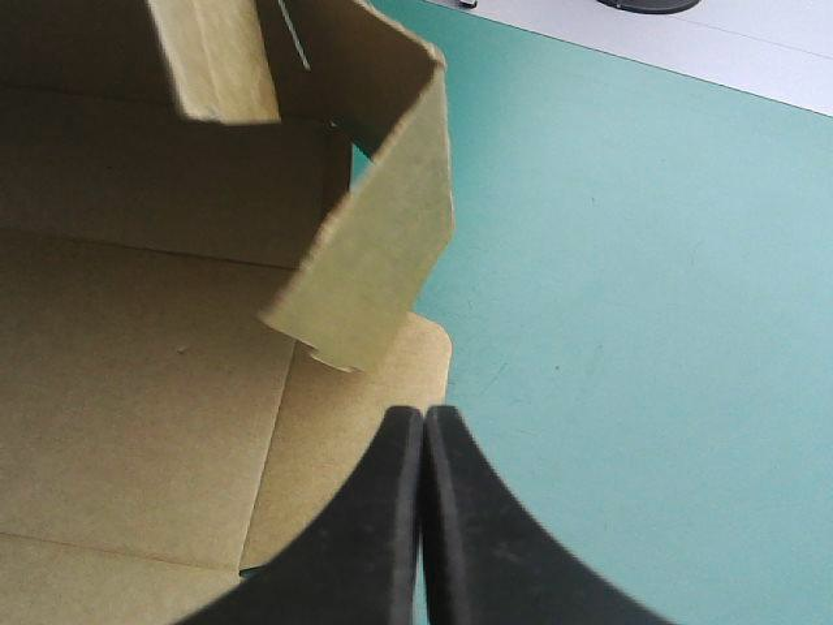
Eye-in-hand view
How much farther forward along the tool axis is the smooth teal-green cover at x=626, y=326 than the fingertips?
about 319 millimeters
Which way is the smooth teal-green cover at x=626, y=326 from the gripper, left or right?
right
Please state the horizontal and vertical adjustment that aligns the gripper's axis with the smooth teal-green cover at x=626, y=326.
right 149 millimeters, down 120 millimeters
